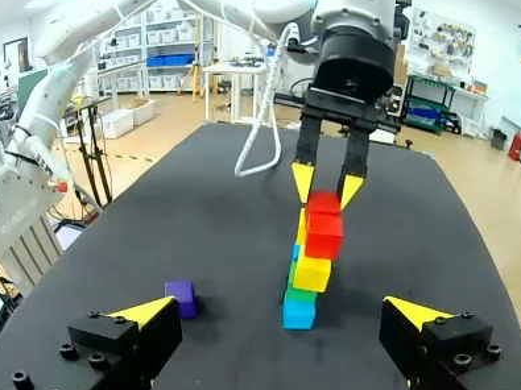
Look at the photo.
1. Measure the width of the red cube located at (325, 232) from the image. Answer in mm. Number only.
30
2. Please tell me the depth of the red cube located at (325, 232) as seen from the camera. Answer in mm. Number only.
237
